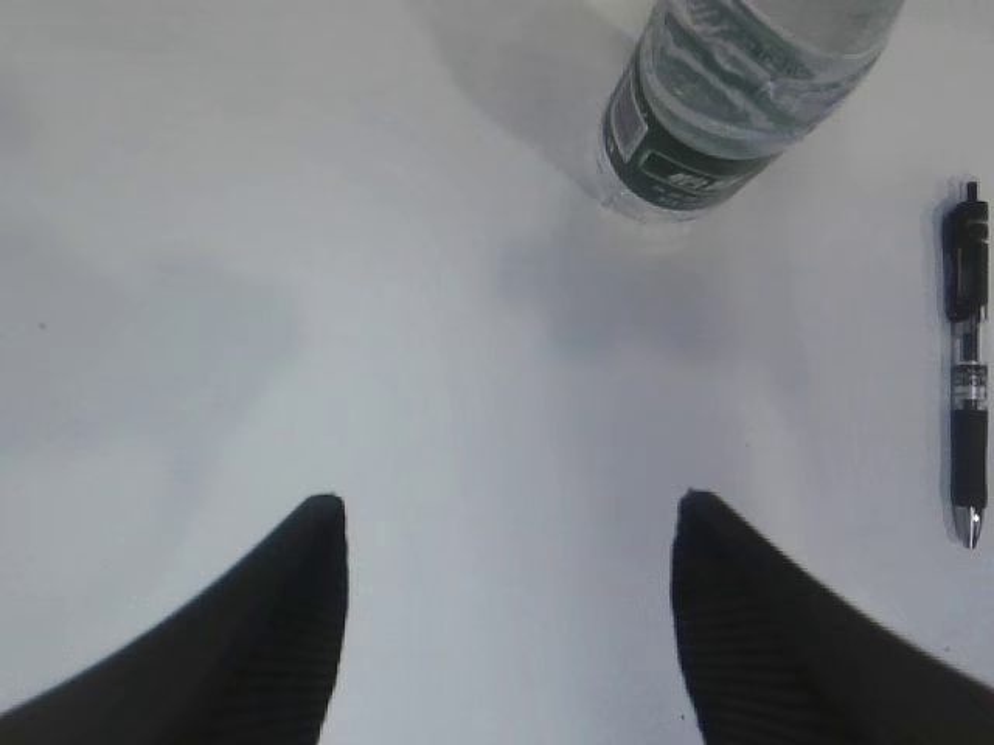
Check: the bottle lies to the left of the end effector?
no
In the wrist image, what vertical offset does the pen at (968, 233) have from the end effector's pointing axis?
up 0.7 centimetres
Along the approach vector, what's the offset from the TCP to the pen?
19.2 centimetres
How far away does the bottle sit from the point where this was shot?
19.1 centimetres
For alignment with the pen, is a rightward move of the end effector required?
yes
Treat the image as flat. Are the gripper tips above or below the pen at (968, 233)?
below
